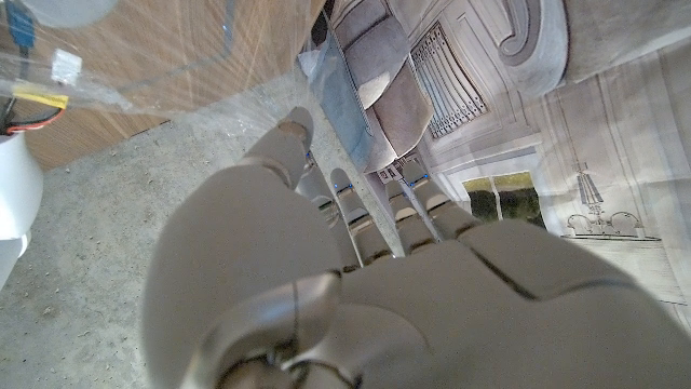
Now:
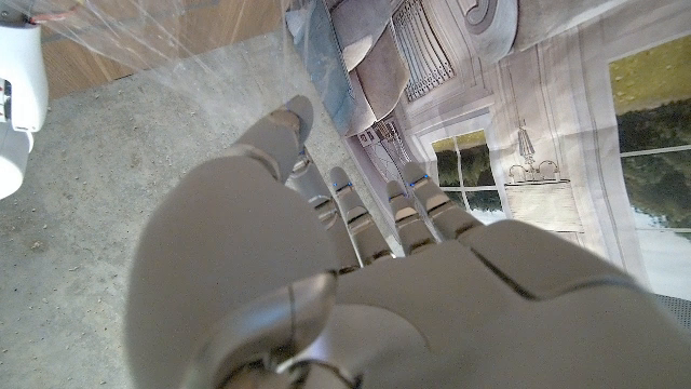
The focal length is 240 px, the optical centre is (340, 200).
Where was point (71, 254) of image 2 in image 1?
[82, 318]
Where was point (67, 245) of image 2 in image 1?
[78, 309]
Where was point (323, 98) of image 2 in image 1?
[339, 135]
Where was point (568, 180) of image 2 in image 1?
[658, 239]
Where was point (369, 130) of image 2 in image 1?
[390, 167]
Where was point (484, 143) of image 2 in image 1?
[530, 186]
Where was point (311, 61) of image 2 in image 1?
[326, 99]
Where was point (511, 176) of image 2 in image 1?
[570, 227]
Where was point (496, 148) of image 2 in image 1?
[547, 193]
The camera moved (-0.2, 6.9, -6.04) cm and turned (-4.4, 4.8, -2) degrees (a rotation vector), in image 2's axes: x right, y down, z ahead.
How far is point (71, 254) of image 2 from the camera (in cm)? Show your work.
Match in image 1: (82, 318)
Lens distortion: small, but non-square pixels can throw off triangulation
Estimated depth ≈ 59.3 cm
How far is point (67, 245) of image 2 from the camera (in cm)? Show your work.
Match in image 1: (78, 309)
Lens distortion: small, but non-square pixels can throw off triangulation
Estimated depth ≈ 58.9 cm
